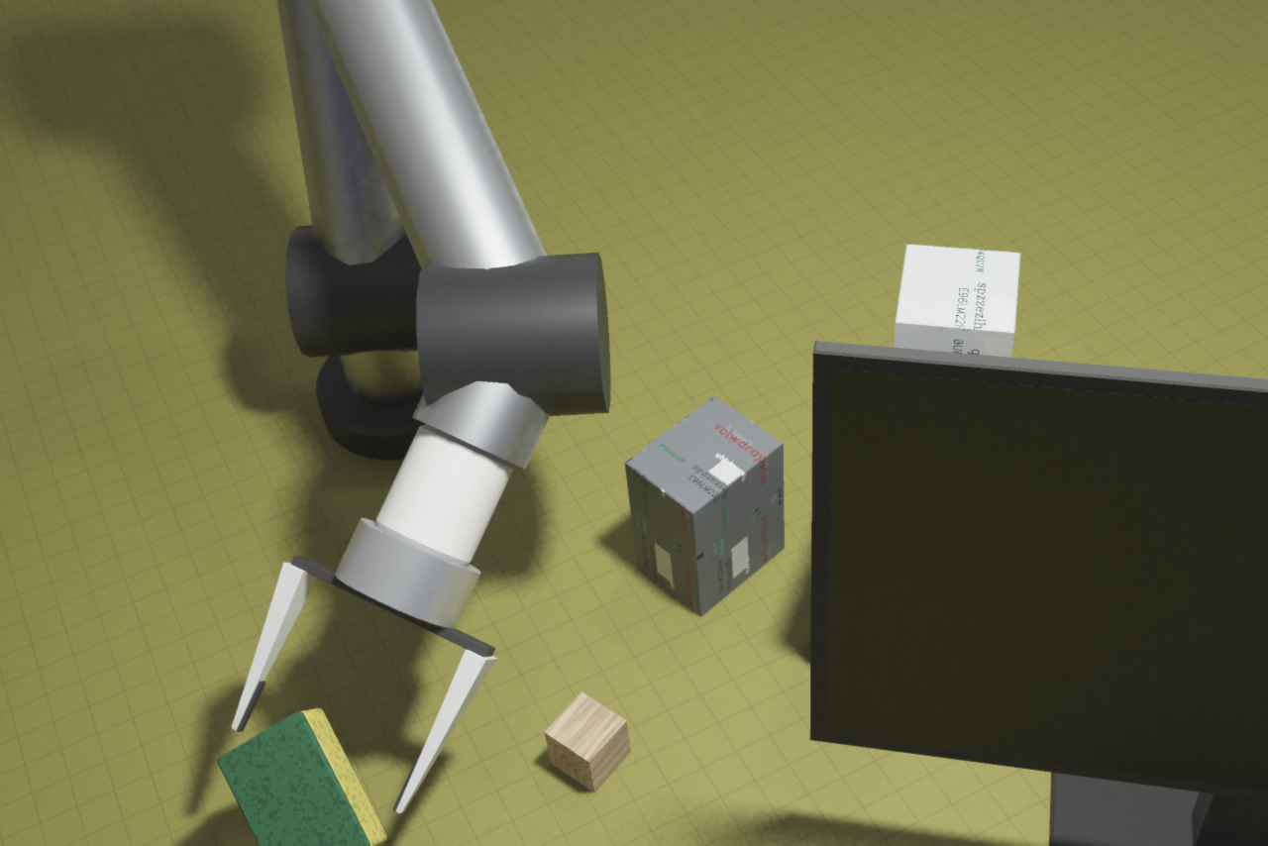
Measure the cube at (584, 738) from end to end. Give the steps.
Physical size ≈ 5.0 cm
Edge pixels: (559, 716), (617, 766)
Apparent size = √((617 − 559)² + (766 − 716)²) = 77 px
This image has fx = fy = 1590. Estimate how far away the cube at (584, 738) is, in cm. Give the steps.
Distance from the camera = focal length × physical size / apparent size = 1590 × 5.0 / 77 = 103.2 cm
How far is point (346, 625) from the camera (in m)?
1.123
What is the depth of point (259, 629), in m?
1.127
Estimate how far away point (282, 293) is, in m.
1.375
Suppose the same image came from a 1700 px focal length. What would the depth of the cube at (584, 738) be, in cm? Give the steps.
Distance from the camera = focal length × physical size / apparent size = 1700 × 5.0 / 77 = 110.4 cm
